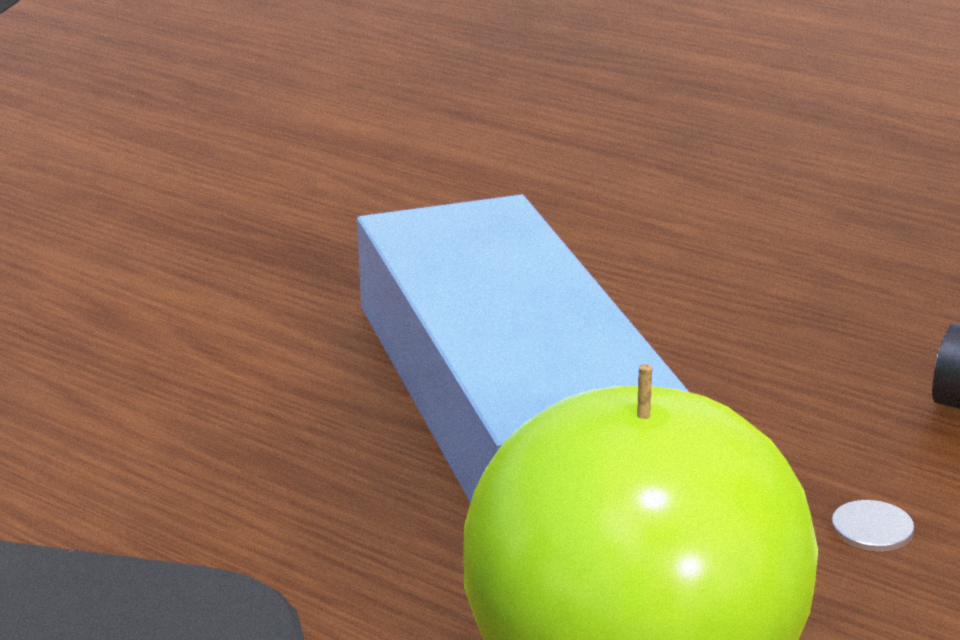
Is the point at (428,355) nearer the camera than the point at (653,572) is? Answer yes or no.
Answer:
No.
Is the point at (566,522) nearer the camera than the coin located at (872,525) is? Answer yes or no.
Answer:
Yes.
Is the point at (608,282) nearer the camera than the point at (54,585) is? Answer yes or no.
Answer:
No.
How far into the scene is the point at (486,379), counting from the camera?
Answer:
About 0.408 m.
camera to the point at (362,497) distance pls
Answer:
About 0.417 m.
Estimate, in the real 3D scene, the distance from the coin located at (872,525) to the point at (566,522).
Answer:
About 0.115 m.
